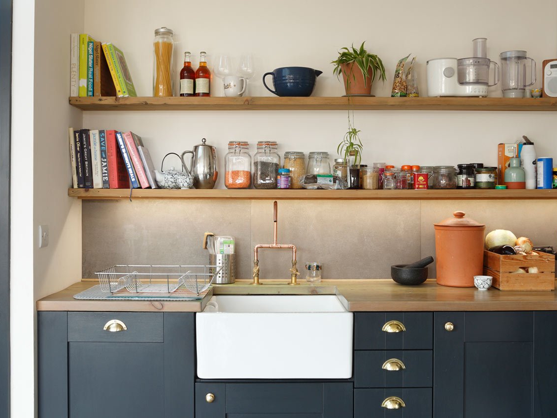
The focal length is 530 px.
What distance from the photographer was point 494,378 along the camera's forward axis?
2179 millimetres

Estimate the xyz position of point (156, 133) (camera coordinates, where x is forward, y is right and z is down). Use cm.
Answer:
(290, -66, -41)

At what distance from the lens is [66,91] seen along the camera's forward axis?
2.68m

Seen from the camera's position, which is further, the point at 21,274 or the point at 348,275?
the point at 348,275

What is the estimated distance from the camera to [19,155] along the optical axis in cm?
233

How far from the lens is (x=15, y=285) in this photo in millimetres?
2316

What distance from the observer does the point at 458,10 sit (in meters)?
2.81

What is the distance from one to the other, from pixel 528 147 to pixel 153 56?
2.04 m

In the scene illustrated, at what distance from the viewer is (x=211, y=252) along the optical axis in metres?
2.78

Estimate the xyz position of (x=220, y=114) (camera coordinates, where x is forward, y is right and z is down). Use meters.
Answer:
(2.87, -0.31, -0.51)

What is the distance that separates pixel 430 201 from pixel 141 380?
66.4 inches

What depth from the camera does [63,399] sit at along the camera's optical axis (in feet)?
7.55

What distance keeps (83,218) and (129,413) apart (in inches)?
43.6

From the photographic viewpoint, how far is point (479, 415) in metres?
2.18

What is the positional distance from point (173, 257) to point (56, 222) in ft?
1.99

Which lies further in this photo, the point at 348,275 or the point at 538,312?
the point at 348,275

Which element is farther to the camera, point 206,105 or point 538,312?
point 206,105

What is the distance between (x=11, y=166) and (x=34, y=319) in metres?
0.66

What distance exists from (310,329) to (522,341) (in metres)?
0.91

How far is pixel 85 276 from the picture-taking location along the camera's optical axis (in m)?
2.91

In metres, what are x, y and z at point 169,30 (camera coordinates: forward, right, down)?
(2.78, -0.56, -0.92)
